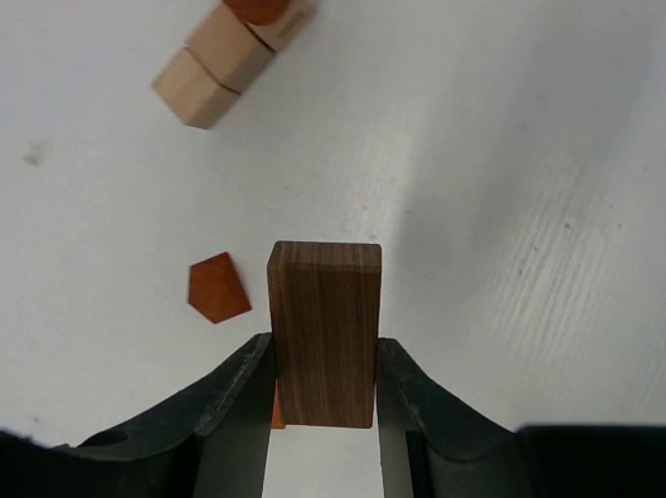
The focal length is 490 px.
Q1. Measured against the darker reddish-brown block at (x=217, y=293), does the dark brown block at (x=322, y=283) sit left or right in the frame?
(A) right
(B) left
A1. (A)

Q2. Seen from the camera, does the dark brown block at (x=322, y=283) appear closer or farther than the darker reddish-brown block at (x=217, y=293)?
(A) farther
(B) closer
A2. (B)

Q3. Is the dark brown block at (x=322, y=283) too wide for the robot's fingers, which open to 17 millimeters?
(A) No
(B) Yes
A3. (B)

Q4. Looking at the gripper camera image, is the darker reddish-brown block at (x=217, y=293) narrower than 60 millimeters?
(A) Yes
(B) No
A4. (A)

